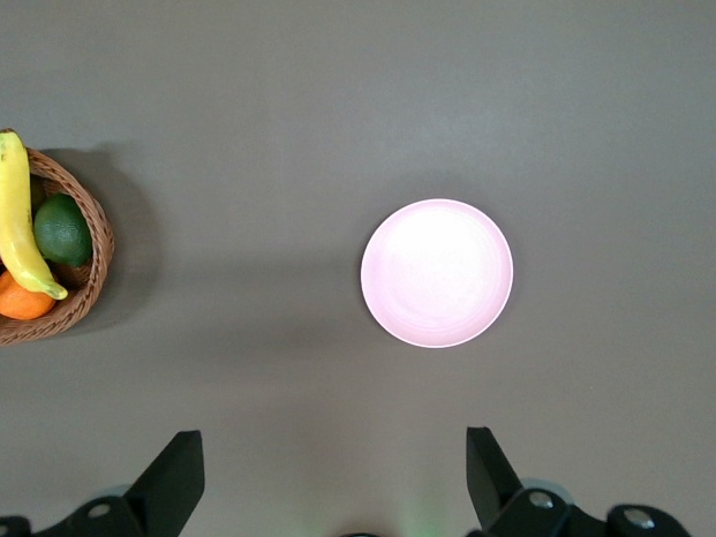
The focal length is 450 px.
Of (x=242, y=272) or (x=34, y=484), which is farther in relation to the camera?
(x=34, y=484)

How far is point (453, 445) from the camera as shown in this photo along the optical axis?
64.9 cm

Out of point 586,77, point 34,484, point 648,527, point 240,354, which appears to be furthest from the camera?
point 34,484

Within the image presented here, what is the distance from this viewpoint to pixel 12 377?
2.143 ft

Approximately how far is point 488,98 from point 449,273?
0.229 meters

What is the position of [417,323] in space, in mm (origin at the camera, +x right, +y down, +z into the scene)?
(82, 75, 607)

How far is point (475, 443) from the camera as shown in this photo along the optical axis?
135 mm

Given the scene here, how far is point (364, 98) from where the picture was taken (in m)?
0.566

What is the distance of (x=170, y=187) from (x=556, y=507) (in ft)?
1.969

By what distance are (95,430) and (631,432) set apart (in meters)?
0.792

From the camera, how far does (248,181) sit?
1.937ft

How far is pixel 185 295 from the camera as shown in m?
0.622

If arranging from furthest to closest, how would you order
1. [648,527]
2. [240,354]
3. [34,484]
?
[34,484] → [240,354] → [648,527]

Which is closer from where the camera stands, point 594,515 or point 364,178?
point 364,178

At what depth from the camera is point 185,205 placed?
599mm

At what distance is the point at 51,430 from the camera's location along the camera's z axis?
2.188ft

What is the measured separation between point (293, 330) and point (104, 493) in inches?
15.85

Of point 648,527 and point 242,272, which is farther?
point 242,272

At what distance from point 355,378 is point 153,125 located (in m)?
0.435

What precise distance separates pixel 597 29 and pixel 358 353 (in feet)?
1.690

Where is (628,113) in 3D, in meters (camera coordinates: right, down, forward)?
(0.344, -0.197, 0.558)

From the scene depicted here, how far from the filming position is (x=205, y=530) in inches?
27.16

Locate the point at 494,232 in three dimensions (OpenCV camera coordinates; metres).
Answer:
(0.177, -0.047, 0.578)
